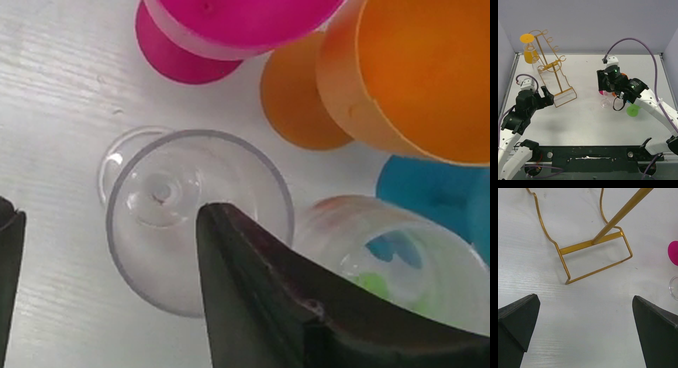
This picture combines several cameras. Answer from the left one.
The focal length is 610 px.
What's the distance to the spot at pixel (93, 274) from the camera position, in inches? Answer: 14.8
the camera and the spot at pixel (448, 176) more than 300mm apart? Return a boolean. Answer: true
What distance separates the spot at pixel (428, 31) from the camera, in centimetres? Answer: 30.7
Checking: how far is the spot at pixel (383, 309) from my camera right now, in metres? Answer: 0.088
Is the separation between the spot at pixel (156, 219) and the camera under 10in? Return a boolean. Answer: true
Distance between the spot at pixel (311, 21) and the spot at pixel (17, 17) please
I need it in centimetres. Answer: 21.1
